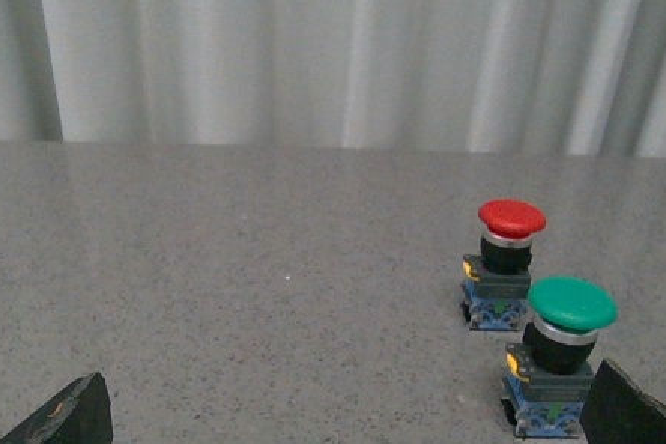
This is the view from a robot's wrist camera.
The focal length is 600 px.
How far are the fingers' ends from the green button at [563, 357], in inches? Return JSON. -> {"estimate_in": 8}
